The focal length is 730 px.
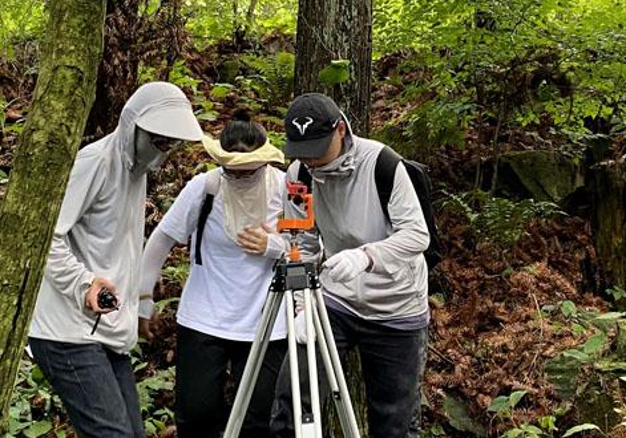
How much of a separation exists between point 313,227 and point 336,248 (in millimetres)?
562

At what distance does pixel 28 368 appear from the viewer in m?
4.81

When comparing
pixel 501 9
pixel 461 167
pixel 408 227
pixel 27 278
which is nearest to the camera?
pixel 27 278

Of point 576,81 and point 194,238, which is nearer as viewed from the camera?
point 194,238

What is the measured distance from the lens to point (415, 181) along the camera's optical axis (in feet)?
12.1

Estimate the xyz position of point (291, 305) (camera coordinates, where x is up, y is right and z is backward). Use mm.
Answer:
(-364, -90, -3040)

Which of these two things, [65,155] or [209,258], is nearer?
[65,155]

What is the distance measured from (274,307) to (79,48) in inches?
53.1

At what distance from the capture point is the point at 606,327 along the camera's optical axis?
17.6 ft

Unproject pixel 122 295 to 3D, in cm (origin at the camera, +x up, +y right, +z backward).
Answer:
(-37, -91, -348)

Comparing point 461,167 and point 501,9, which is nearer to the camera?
point 501,9

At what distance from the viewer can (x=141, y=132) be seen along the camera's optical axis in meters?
3.45

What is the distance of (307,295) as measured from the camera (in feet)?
10.1

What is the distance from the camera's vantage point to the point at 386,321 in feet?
12.3

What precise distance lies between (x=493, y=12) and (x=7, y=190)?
4671 millimetres

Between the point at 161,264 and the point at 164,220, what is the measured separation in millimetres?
263

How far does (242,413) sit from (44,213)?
1.35 m

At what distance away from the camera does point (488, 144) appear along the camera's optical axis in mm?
7585

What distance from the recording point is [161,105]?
3.45 metres

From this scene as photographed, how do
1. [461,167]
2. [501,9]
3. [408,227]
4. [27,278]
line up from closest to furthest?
1. [27,278]
2. [408,227]
3. [501,9]
4. [461,167]

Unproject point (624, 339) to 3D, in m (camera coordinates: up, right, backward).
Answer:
(-0.75, 1.93, -4.58)

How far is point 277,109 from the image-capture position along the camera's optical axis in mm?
7946

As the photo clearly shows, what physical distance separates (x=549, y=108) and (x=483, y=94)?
1.94 ft
